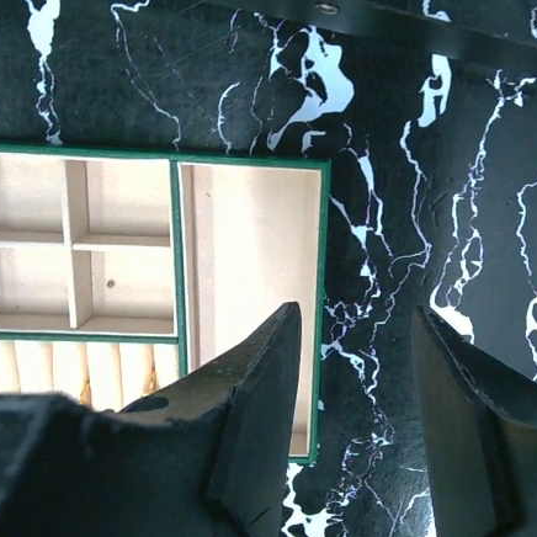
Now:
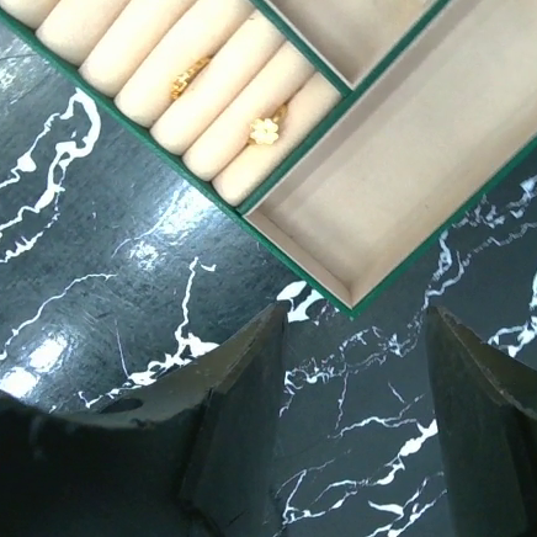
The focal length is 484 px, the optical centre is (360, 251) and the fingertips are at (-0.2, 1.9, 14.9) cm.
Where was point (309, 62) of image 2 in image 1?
[142, 343]
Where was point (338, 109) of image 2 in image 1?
[181, 353]
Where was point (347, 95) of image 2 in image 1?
[178, 339]
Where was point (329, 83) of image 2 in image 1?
[163, 343]
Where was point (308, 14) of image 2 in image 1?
[123, 303]
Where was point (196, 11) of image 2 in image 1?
[58, 370]
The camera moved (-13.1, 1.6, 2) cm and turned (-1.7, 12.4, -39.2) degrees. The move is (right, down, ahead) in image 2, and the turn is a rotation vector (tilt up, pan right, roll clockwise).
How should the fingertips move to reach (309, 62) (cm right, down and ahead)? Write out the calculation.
In image 1: (142, 343)
Lens distortion: small
With the camera's turn undone = (142, 343) rotated by (1.7, -12.4, 39.2) degrees = (2, 123)
Parallax in x = 2 - 309 = -307 px
Pixels from centre = 2 - 360 = -358 px
Depth = (focal length · move right - pixels from centre · move ahead) / parallax = (484 · (-13.1) - (-358) · 2) / (-307) = (-6340.4 - (-716)) / (-307) = -5624.4 / (-307) = 18.3 cm
Right of the camera = (x - centre x) · depth / focal length = (309 - 360) · 18.3 / 484 = -1.9 cm
Down from the camera = (y - centre y) · depth / focal length = (62 - 251) · 18.3 / 484 = -7.1 cm
Offset = (right, down, depth) - fingertips = (-1.9, -7.1, 18.3) - (-0.2, 1.9, 14.9) = (-1.7, -9.0, 3.4) cm
Between the fingers? no
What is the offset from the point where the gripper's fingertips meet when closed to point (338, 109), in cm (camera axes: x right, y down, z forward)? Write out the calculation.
In image 1: (181, 353)
Lens distortion: small
With the camera's turn undone = (181, 353) rotated by (1.7, -12.4, 39.2) degrees = (34, 161)
Parallax in x = 34 - 338 = -304 px
Pixels from centre = 34 - 360 = -326 px
Depth = (focal length · move right - pixels from centre · move ahead) / parallax = (484 · (-13.1) - (-326) · 2) / (-304) = (-6340.4 - (-652)) / (-304) = -5688.4 / (-304) = 18.7 cm
Right of the camera = (x - centre x) · depth / focal length = (338 - 360) · 18.7 / 484 = -0.8 cm
Down from the camera = (y - centre y) · depth / focal length = (109 - 251) · 18.7 / 484 = -5.5 cm
Offset = (right, down, depth) - fingertips = (-0.8, -5.5, 18.7) - (-0.2, 1.9, 14.9) = (-0.6, -7.4, 3.8) cm
Between the fingers? no
